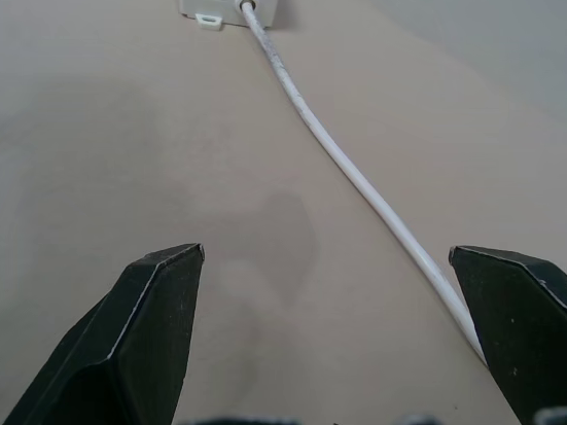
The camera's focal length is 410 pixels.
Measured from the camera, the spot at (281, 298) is 16.7 cm away.
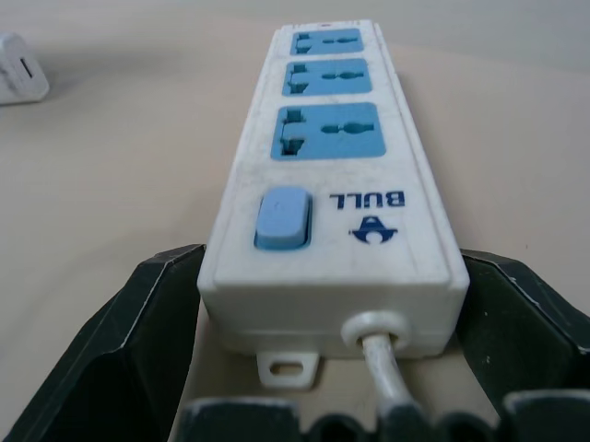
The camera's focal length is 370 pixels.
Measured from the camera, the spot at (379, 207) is 8.5 cm away.
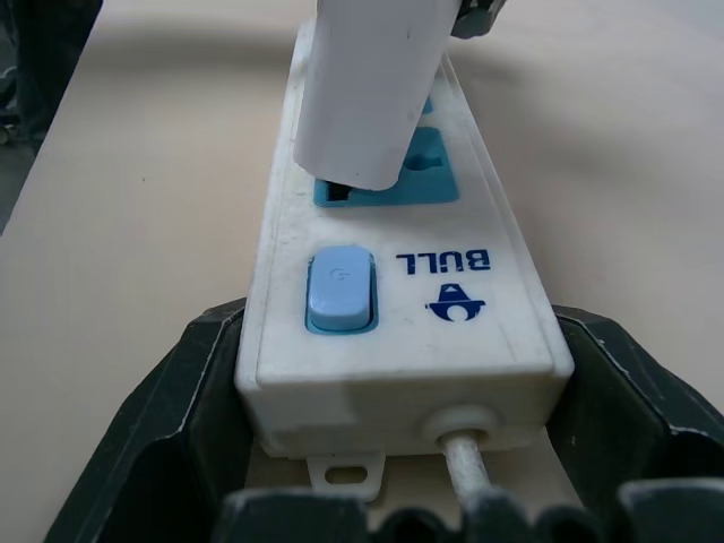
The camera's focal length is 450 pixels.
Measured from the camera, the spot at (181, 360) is 6.7 cm away.
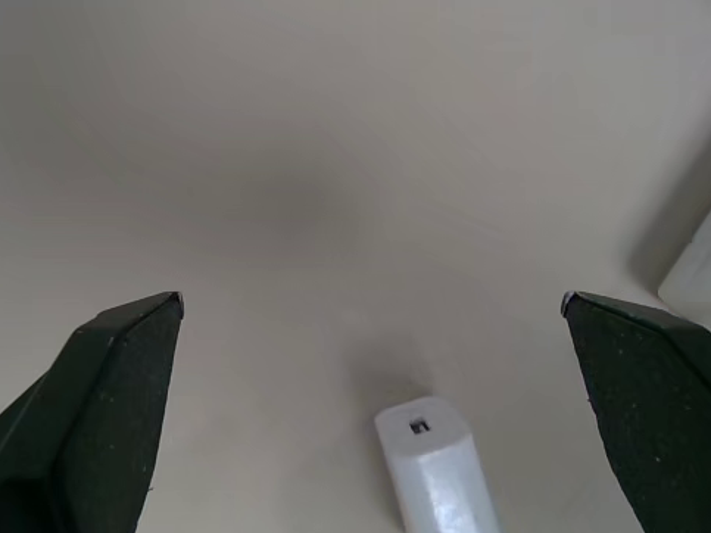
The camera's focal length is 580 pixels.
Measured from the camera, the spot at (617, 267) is 17.5 cm away.
